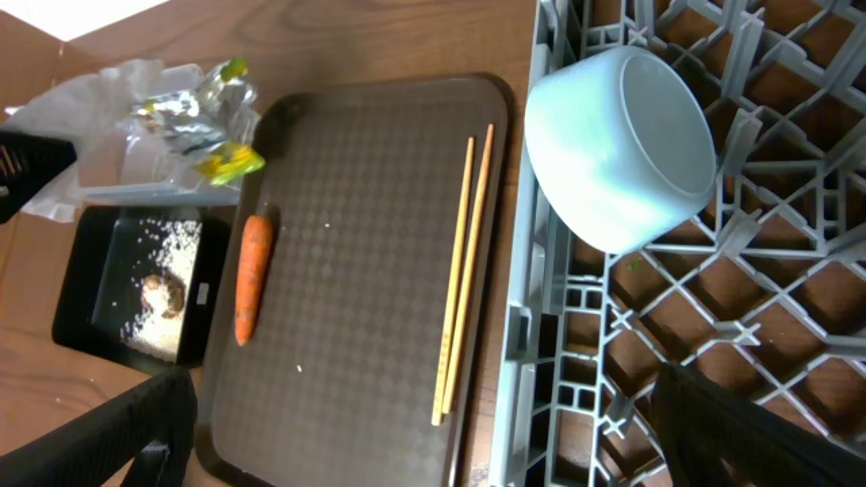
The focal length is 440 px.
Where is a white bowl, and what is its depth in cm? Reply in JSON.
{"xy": [617, 130], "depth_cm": 20.7}
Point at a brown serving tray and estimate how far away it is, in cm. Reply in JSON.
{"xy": [317, 397], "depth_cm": 40.8}
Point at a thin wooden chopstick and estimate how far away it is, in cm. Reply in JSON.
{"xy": [489, 142], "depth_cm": 37.1}
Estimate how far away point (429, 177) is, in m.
0.40
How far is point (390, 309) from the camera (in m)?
0.39
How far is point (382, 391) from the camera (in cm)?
37.7
